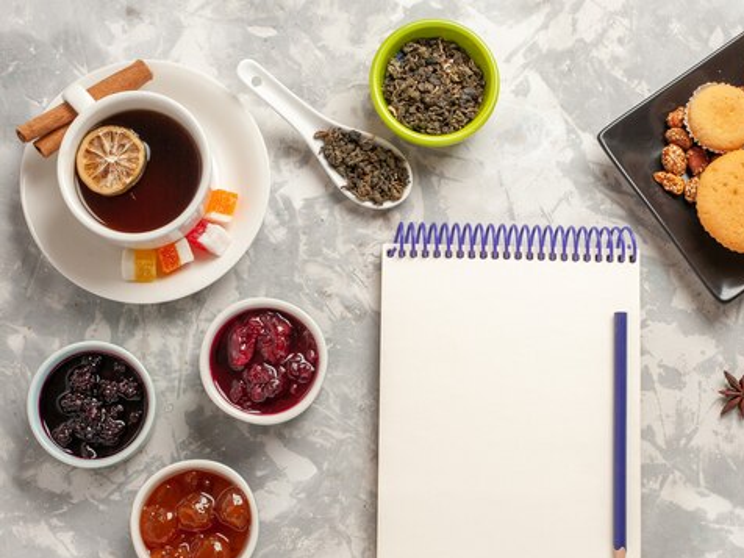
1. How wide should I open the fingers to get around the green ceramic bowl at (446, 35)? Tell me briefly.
The green ceramic bowl at (446, 35): about 7.4 cm.
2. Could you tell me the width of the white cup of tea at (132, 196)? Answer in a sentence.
My estimate is 8.4 cm.
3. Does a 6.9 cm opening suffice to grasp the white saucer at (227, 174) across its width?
Nope.
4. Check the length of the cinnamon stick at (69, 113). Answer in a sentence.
That's around 8.1 cm.
